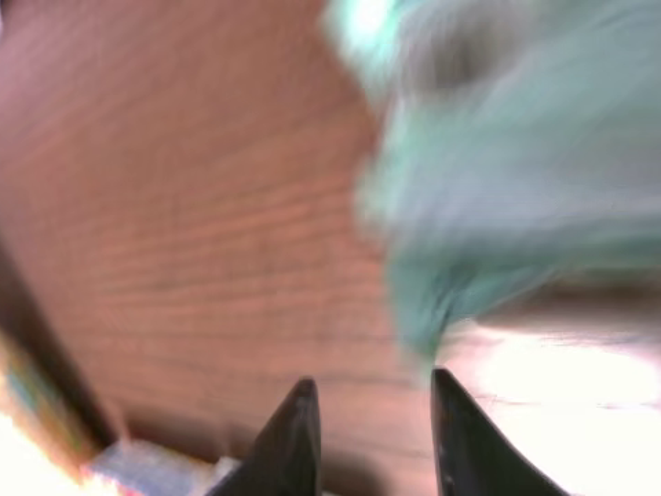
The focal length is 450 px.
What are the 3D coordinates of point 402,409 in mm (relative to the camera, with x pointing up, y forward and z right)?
(-48, 130, 21)

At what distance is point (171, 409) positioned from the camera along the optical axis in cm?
20.5

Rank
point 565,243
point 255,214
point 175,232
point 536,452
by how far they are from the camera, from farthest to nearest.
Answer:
point 175,232 → point 255,214 → point 536,452 → point 565,243

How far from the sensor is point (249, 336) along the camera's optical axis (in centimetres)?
15.7

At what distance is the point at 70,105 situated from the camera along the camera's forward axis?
0.552ft

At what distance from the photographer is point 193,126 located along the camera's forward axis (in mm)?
138

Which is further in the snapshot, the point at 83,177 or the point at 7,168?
the point at 7,168

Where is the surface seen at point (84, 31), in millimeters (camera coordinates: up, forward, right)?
(71, 150, -80)

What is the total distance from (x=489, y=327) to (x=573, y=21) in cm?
6.7

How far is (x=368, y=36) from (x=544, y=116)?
0.042 m

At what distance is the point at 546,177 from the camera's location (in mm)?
88

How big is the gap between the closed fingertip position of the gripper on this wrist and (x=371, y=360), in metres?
0.036

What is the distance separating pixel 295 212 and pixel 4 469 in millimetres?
214

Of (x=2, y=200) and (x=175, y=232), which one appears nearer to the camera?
(x=175, y=232)

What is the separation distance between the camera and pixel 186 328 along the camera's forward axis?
0.176 meters

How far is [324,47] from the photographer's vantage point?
0.347ft

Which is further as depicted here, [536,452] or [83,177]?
[83,177]

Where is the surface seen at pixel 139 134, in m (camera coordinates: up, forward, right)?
(0.038, 0.153, -0.063)

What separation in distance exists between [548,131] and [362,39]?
0.046 metres

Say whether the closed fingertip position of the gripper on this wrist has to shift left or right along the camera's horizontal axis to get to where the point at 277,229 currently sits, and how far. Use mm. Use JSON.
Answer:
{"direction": "left", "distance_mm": 22}

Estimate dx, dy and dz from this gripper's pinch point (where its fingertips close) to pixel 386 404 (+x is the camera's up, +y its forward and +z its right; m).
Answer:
(-0.012, 0.039, 0.011)

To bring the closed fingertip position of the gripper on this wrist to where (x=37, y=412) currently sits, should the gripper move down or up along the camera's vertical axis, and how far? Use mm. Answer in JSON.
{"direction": "down", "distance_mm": 47}

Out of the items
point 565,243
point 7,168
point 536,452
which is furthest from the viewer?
point 7,168

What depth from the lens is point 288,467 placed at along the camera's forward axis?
6.2 cm

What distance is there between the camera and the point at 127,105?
0.496ft

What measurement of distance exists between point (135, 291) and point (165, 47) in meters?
0.098

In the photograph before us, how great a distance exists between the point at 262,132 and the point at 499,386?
0.301 feet
